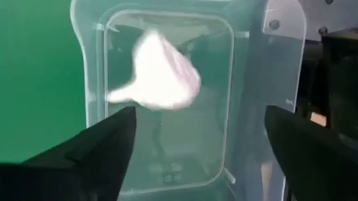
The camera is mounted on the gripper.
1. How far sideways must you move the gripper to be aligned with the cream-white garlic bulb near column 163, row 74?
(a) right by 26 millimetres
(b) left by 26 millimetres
b
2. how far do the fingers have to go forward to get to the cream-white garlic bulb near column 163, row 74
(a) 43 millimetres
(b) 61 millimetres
b
